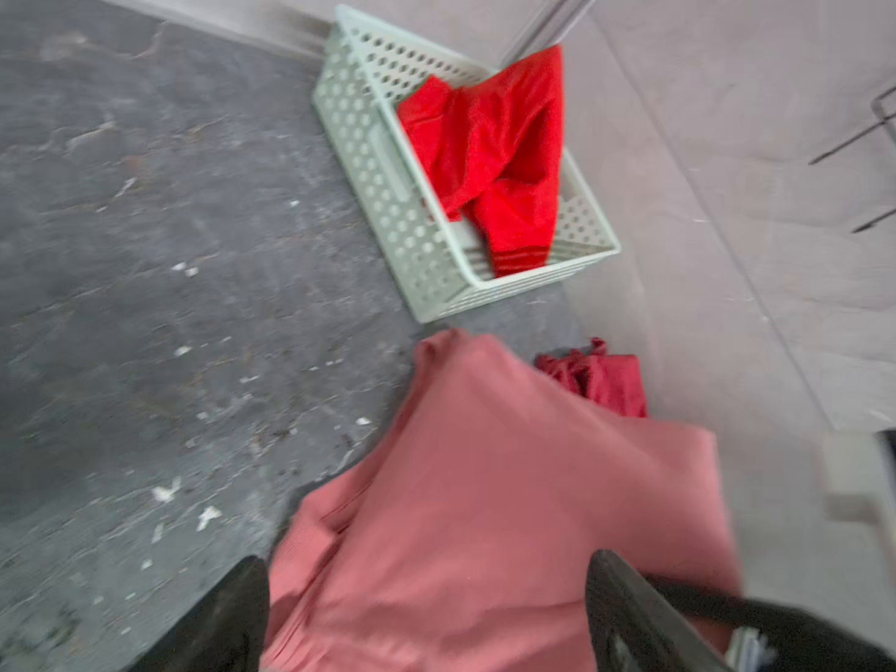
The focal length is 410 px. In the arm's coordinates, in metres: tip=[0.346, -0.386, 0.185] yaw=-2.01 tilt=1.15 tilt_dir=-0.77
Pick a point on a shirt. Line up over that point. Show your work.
Shirt: pixel (510, 507)
Going straight down, the gripper lands at: (230, 616)
Offset right in the image ≈ 0.116 m
Offset up in the image ≈ 0.048 m
Image right, in the arm's axes = (cos(yaw), sin(yaw)) = (cos(-2.01), sin(-2.01)) = (-0.425, -0.905)
Image up, in the arm's axes = (-sin(yaw), cos(yaw)) = (0.905, -0.425)
Move = offset right * image right + offset up * image up = 0.116 * (-0.425, -0.905) + 0.048 * (0.905, -0.425) = (-0.006, -0.125) m
Goal = tip + move = (0.346, -0.386) + (-0.006, -0.125) = (0.340, -0.511) m
Distance to move = sqrt((-0.006)^2 + (-0.125)^2) = 0.125 m
Lined up to begin with (within 0.02 m)? 0.125 >= 0.02, so no
